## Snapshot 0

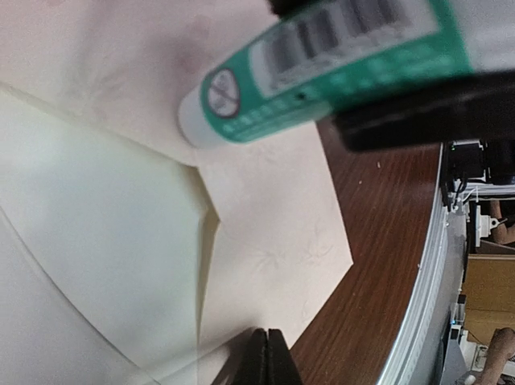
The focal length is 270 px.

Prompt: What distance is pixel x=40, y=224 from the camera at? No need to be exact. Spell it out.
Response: forty-nine millimetres

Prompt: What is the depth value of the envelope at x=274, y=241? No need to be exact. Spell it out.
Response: one hundred two millimetres

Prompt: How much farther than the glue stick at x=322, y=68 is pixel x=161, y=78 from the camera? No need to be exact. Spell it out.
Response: thirty-eight millimetres

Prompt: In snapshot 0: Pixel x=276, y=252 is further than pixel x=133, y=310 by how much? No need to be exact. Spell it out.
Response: thirty-nine millimetres

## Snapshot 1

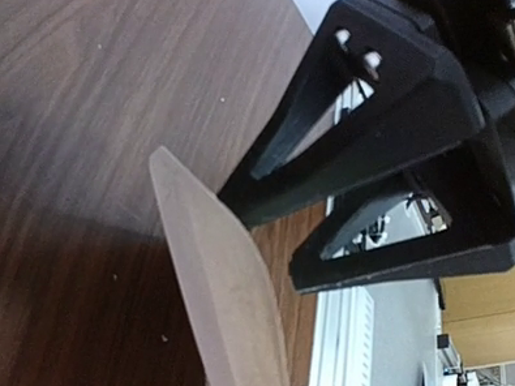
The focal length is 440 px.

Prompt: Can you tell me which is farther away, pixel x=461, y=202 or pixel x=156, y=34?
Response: pixel x=156, y=34

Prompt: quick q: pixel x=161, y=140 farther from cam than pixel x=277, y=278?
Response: no

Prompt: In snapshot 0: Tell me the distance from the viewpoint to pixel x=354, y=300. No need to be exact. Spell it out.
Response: one hundred fifty-one millimetres

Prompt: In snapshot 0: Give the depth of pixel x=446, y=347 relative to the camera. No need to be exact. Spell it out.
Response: four hundred twenty millimetres

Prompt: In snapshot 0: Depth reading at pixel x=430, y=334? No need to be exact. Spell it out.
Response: three hundred twenty-nine millimetres

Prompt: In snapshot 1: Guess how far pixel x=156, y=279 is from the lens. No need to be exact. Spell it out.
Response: two hundred twelve millimetres

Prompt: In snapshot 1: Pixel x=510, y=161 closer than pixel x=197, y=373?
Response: yes

